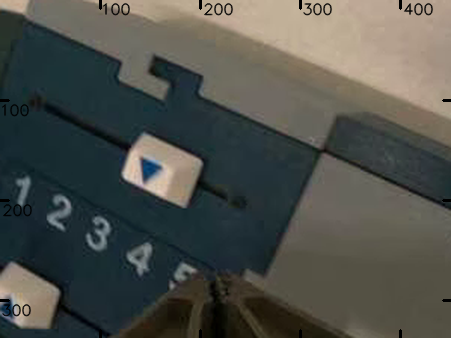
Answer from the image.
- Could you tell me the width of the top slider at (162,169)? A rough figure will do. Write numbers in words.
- Twenty millimetres
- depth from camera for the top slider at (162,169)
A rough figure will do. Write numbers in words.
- One hundred sixty-seven millimetres
